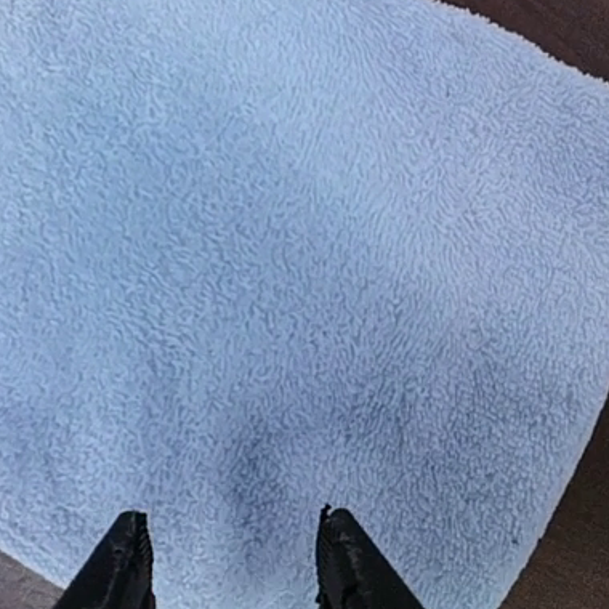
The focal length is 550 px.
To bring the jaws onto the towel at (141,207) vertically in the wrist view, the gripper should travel 4.5 cm up.
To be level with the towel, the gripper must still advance 5.4 cm.
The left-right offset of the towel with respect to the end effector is 2.1 cm left.
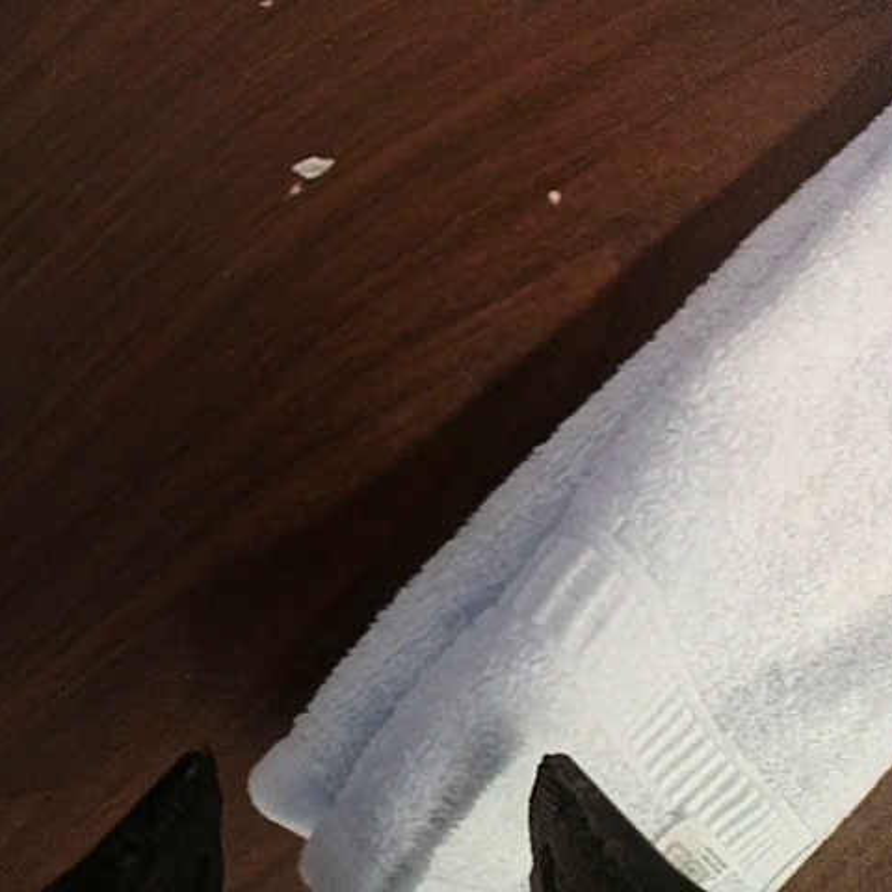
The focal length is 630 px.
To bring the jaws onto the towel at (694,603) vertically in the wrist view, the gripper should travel 0.7 cm up.
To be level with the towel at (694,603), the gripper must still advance 3.8 cm.
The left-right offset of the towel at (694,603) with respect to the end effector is 7.1 cm right.
